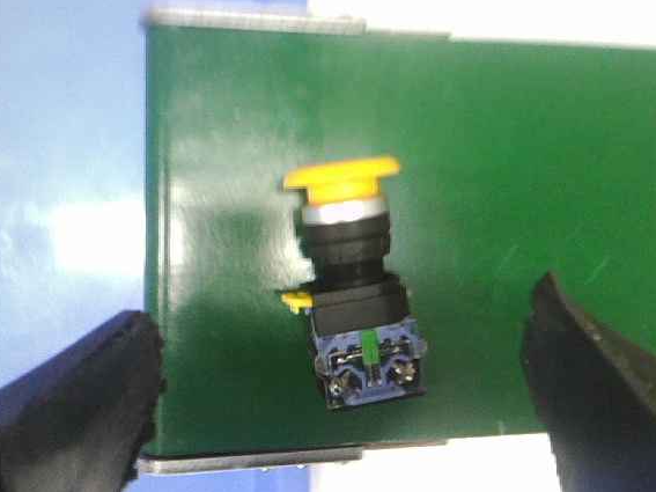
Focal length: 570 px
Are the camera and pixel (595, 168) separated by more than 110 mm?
Yes.
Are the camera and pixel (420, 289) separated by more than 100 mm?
Yes.
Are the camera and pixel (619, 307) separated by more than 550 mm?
No.
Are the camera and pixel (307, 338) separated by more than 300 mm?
No.
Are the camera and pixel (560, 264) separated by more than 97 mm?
Yes.
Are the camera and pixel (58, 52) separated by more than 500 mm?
No.
